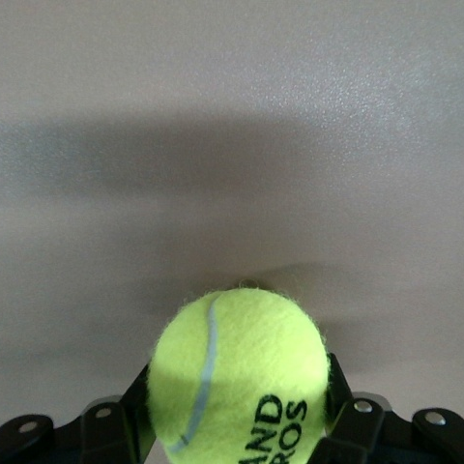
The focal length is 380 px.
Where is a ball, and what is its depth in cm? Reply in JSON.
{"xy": [239, 369], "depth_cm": 11.0}
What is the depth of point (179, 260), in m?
0.16
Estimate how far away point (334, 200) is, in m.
0.15
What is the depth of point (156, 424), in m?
0.12
